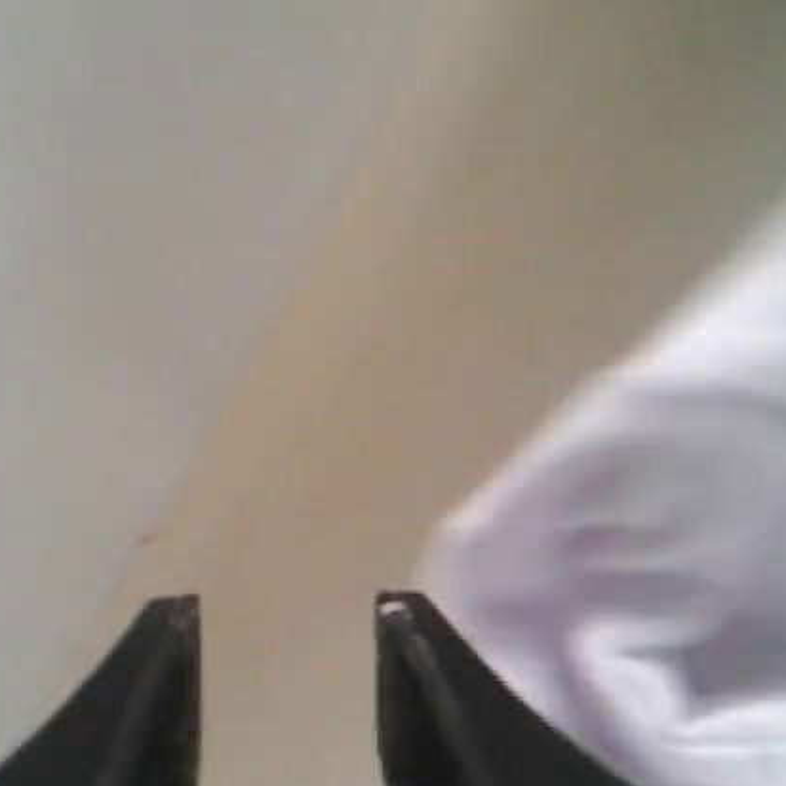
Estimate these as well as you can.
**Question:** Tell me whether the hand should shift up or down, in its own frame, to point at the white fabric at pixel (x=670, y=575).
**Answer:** down

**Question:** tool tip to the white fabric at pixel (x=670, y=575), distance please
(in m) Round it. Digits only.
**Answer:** 0.23

